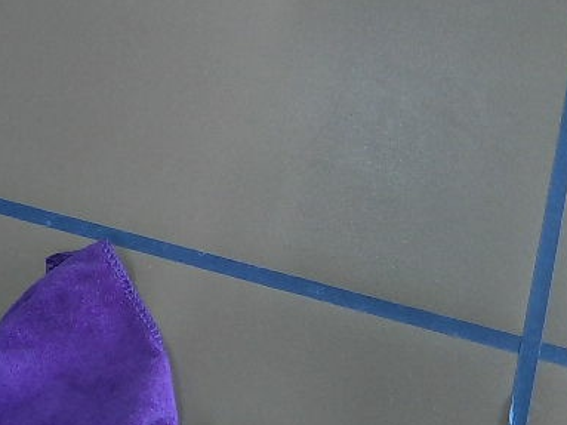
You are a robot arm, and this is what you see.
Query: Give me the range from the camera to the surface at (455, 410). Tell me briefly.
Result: In this image, the depth of the surface at (455, 410) is roughly 14.6 in.
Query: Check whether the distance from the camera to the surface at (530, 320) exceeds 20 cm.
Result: yes
